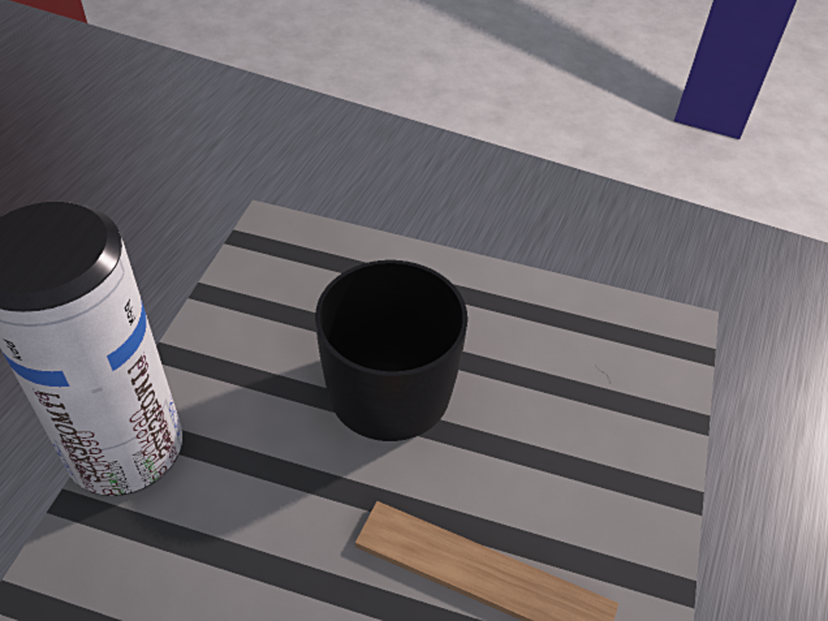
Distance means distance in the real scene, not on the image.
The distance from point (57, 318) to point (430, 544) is 18 cm.
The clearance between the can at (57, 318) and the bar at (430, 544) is 9 cm.
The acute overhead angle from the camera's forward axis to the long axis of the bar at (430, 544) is 69 degrees.
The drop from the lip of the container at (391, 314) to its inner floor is 5 cm.
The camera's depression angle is 49 degrees.
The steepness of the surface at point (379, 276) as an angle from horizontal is 89 degrees.
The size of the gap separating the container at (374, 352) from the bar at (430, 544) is 3 cm.
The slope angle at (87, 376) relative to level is 90 degrees.
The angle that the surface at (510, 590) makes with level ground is 0 degrees.
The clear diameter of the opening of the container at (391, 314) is 6 cm.
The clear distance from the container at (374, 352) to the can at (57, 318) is 7 cm.
